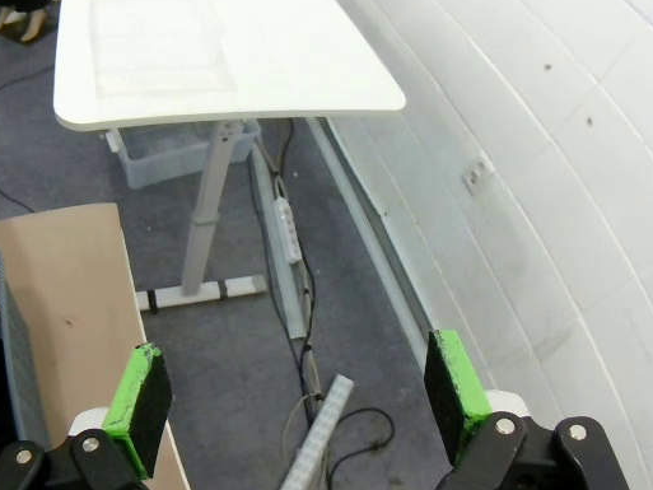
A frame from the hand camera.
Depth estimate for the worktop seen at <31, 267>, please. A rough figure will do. Approximately 43 cm
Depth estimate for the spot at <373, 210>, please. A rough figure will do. Approximately 184 cm
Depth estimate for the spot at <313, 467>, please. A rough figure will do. Approximately 125 cm
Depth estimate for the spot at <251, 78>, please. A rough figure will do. Approximately 72 cm
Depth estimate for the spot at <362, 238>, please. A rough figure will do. Approximately 180 cm
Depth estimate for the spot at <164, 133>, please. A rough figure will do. Approximately 165 cm
